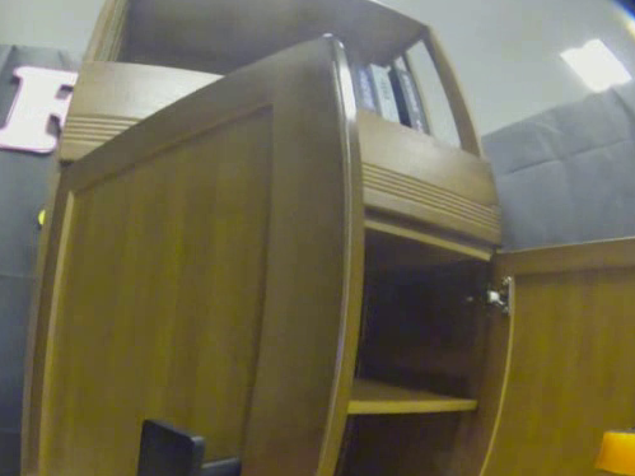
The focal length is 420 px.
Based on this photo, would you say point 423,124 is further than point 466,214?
Yes

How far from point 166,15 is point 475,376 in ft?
3.132

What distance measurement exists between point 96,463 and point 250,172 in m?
0.228

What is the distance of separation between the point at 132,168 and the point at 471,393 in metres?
0.546

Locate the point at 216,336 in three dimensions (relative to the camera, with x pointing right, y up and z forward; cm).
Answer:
(-4.5, -5.1, 17.4)

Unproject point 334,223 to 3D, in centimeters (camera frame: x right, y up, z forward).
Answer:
(0.7, 0.6, 15.7)

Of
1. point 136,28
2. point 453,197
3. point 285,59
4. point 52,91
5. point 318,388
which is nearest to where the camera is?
point 318,388

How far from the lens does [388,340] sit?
79.7 cm

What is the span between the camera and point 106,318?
233 millimetres

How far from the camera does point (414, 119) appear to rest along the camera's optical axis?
2.483ft

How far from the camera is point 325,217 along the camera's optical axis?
0.160 m

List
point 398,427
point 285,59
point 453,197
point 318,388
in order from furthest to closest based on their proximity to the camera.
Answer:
point 398,427
point 453,197
point 285,59
point 318,388

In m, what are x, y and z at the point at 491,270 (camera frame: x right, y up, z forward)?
(0.266, -0.037, 0.568)

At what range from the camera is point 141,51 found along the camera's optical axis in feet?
2.788

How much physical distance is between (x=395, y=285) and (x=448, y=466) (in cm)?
41.1

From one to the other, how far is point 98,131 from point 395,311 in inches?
25.36

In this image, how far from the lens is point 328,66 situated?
6.96 inches

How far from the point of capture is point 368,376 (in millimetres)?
820

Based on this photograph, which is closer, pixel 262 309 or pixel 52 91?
pixel 262 309

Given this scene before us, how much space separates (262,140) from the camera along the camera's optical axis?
0.192m

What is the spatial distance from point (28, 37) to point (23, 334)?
2.283 meters

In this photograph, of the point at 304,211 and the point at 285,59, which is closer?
the point at 304,211

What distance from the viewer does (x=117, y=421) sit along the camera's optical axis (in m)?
0.195
